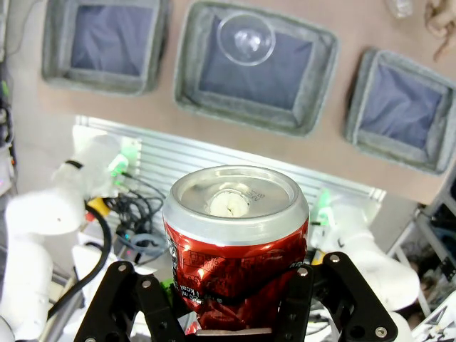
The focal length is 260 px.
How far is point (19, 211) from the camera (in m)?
0.448
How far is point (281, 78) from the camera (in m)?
0.512
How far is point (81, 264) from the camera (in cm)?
93.2
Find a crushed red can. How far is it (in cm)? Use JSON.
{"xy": [230, 256], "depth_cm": 9.7}
